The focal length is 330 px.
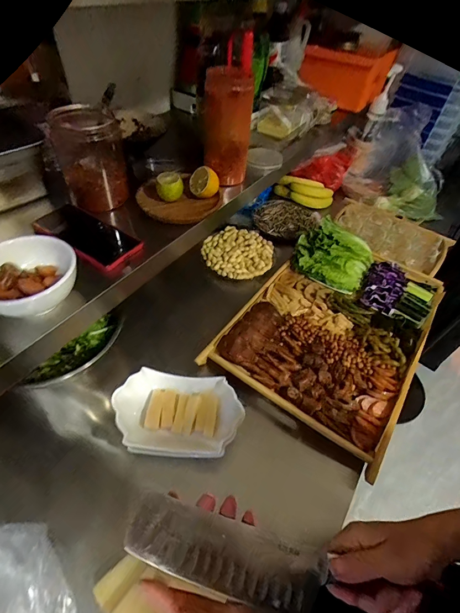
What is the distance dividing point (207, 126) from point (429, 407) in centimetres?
151.3

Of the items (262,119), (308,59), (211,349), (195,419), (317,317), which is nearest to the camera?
(195,419)

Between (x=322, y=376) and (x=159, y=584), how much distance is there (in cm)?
40.6

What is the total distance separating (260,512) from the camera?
66.4cm

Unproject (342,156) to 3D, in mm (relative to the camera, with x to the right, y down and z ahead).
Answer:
(339, -452, 980)

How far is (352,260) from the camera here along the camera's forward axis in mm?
715

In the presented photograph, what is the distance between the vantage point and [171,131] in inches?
32.48

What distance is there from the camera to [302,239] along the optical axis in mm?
723

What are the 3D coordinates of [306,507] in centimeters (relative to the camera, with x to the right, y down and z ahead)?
(15.5, 40.7, 65.9)

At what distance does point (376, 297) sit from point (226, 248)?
1.155ft

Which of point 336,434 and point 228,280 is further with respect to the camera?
point 228,280

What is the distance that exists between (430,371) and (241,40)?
1.484 metres

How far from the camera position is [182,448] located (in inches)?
18.47

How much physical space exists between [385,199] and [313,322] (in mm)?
494

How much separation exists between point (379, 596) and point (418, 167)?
3.304ft

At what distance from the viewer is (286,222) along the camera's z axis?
86.6 cm

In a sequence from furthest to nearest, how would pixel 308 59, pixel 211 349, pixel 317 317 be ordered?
pixel 308 59 > pixel 317 317 > pixel 211 349

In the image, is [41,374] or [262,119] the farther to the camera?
[262,119]

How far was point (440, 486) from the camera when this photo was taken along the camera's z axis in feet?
4.348

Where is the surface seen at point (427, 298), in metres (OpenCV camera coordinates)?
(0.415, -0.017, 0.682)

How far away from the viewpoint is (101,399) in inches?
25.93

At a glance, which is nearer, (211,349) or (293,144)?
(211,349)

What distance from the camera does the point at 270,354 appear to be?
0.606 m
